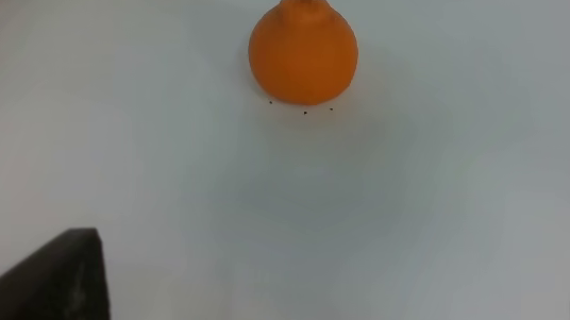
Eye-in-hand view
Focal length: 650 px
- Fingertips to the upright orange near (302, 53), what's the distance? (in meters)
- Roughly 0.341 m.
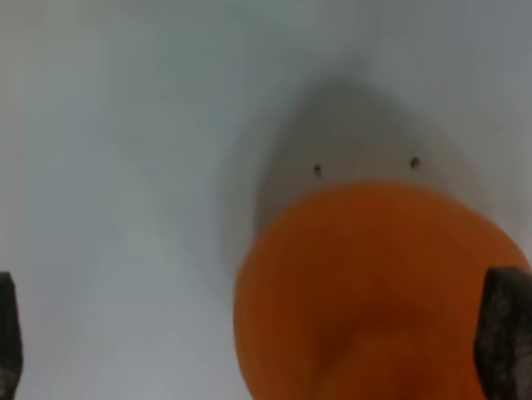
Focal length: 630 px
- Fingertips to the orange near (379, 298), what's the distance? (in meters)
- Roughly 0.066 m.
